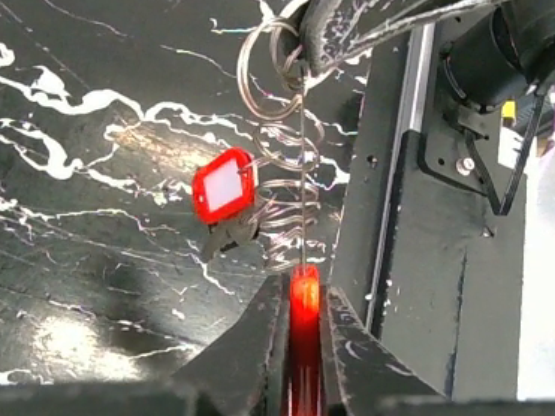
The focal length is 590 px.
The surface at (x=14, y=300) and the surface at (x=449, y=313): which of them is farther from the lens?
The surface at (x=449, y=313)

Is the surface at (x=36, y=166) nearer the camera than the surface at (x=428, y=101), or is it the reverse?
The surface at (x=36, y=166)

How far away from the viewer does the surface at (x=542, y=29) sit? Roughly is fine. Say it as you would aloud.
Thirty-six centimetres

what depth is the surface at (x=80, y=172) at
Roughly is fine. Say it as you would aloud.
Thirty-four centimetres

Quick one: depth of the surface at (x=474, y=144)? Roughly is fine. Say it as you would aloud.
Forty-six centimetres

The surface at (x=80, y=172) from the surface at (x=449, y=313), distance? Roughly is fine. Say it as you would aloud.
Twenty-six centimetres

